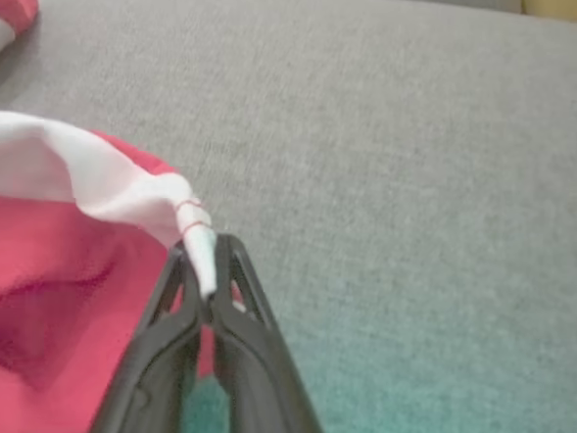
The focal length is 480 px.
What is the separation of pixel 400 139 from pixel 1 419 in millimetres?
149

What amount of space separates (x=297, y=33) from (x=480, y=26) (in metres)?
0.097

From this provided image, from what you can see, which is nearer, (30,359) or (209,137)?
(30,359)

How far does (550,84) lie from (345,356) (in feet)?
0.537

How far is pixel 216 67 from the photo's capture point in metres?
0.205

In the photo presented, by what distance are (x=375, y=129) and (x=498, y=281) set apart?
0.225ft

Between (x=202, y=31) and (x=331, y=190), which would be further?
(x=202, y=31)

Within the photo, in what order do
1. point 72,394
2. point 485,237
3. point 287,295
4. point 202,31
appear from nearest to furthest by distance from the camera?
point 72,394, point 287,295, point 485,237, point 202,31

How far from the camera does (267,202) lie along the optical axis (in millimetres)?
152

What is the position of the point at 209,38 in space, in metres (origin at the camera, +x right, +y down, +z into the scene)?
(-0.037, -0.084, 0.225)

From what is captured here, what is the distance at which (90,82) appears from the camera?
188 millimetres

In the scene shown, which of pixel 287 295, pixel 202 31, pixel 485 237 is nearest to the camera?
pixel 287 295

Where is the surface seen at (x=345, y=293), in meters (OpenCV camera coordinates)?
(0.015, 0.021, 0.134)

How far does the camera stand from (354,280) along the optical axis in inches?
5.38

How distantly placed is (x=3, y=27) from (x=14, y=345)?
0.143 m

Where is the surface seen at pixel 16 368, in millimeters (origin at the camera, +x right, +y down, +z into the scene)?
(-60, 34, 98)

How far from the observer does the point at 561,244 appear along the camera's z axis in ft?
0.507

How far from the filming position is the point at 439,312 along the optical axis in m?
0.133

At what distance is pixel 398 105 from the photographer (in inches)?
7.73

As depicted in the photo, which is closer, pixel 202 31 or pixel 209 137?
pixel 209 137

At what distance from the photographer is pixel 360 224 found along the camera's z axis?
0.150 metres

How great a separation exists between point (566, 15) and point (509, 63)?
10.68 inches

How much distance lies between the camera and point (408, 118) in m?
0.190
